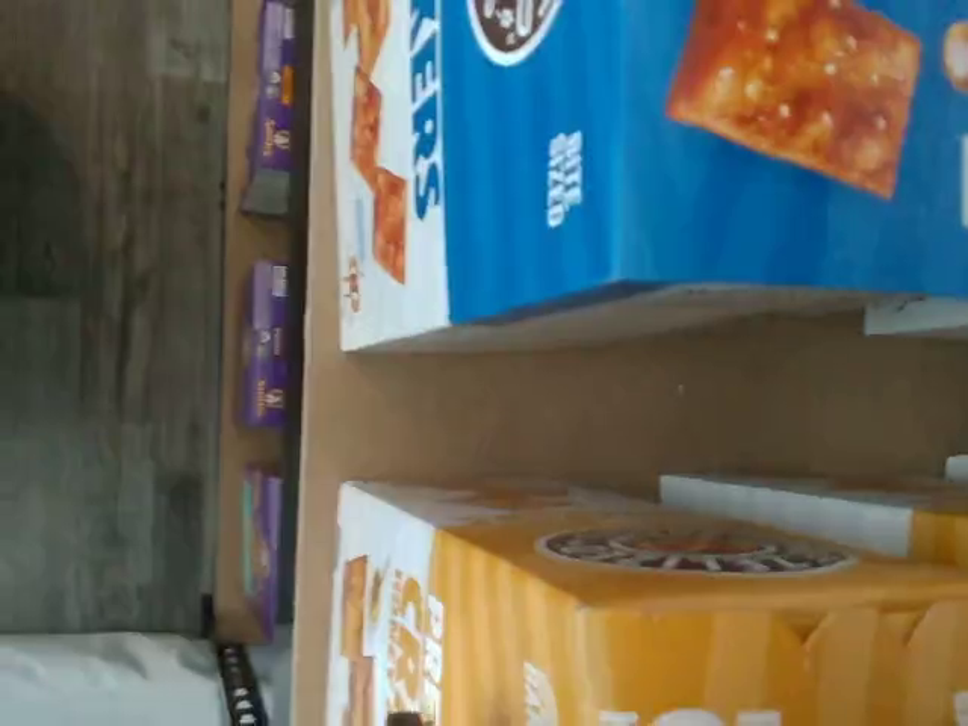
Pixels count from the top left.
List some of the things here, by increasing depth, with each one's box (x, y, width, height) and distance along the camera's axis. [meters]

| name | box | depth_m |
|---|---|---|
| blue cracker box | [330, 0, 638, 349] | 0.161 |
| yellow cracker box | [659, 475, 309, 92] | 0.228 |
| purple box | [242, 260, 45, 168] | 0.751 |
| purple box | [242, 466, 41, 175] | 0.793 |
| purple box | [242, 0, 53, 216] | 0.851 |

